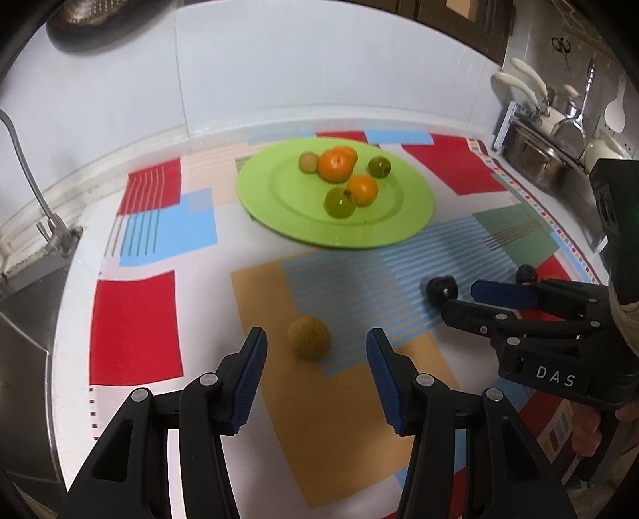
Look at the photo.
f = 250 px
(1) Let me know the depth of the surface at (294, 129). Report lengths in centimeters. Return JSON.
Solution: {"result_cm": 32.6}
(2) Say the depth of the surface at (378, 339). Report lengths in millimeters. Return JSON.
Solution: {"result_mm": 103}
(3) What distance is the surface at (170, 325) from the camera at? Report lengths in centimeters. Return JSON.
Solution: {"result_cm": 15.7}
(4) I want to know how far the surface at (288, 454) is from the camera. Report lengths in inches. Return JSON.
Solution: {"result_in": 4.5}
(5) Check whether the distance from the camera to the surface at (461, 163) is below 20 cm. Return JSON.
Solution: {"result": false}
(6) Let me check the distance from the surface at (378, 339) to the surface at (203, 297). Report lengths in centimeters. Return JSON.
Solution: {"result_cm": 13.5}
